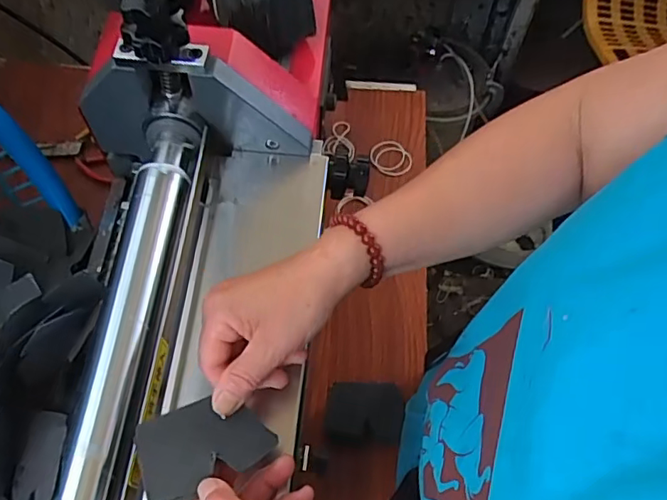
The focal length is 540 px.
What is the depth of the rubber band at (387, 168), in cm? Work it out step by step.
Edge pixels: (369, 158), (412, 158)
Real size: about 5.8 cm
Size in pixels = 412 - 369 = 43 px
Depth = focal length * real size / size in pixels = 540 * 5.8 / 43 = 72.8 cm
